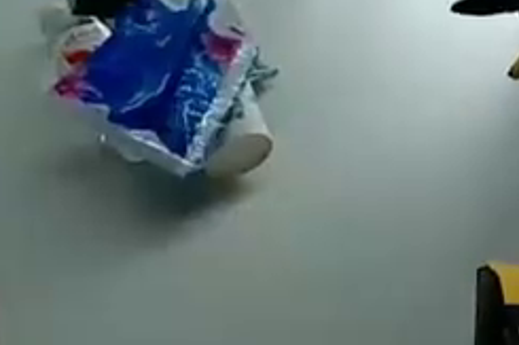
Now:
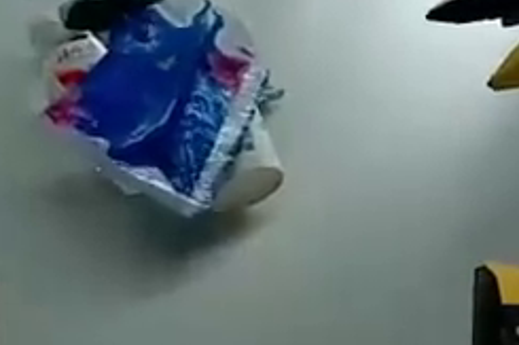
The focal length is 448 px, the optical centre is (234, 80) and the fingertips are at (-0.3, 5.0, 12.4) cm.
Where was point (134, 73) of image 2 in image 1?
[135, 51]
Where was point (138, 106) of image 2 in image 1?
[137, 79]
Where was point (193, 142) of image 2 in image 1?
[187, 111]
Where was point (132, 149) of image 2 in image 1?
[130, 115]
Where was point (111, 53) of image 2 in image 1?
[114, 36]
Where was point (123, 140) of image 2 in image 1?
[122, 107]
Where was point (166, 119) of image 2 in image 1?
[161, 89]
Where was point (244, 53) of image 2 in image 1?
[235, 32]
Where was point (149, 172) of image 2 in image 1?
[144, 134]
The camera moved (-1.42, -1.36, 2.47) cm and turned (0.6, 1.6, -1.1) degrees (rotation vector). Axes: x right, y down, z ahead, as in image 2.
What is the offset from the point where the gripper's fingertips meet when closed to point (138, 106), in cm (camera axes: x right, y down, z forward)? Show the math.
Match in image 1: (137, 79)
Lens distortion: small
Without the rotation = (137, 79) rotated by (-0.6, -1.6, 1.1) degrees = (124, 82)
Shift in y = 82 - 106 = -24 px
Pixels from centre = 82 - 80 = 2 px
Depth = (focal length * move down - pixels from centre * move ahead) / shift = (448 * (-1.36) - 2 * 2.47) / (-24) = (-609.28 - 4.94) / (-24) = -614.22 / (-24) = 25.6 cm
Right of the camera = (x - centre x) * depth / focal length = (138 - 234) * 25.6 / 448 = -5.5 cm
Down from the camera = (y - centre y) * depth / focal length = (106 - 80) * 25.6 / 448 = 1.5 cm
From the fingertips = (right, down, depth) - fingertips = (-5.5, 1.5, 25.6) - (-0.3, 5.0, 12.4) = (-5.2, -3.5, 13.2) cm
Between the fingers? no
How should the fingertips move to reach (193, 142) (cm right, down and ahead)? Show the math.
Match in image 1: (187, 111)
Lens distortion: small
Without the rotation = (187, 111) rotated by (-0.6, -1.6, 1.1) degrees = (174, 115)
Shift in y = 115 - 142 = -27 px
Pixels from centre = 115 - 80 = 35 px
Depth = (focal length * move down - pixels from centre * move ahead) / shift = (448 * (-1.36) - 35 * 2.47) / (-27) = (-609.28 - 86.45) / (-27) = -695.73 / (-27) = 25.8 cm
Right of the camera = (x - centre x) * depth / focal length = (193 - 234) * 25.8 / 448 = -2.4 cm
Down from the camera = (y - centre y) * depth / focal length = (142 - 80) * 25.8 / 448 = 3.6 cm
From the fingertips = (right, down, depth) - fingertips = (-2.4, 3.6, 25.8) - (-0.3, 5.0, 12.4) = (-2.1, -1.4, 13.4) cm
Between the fingers? no
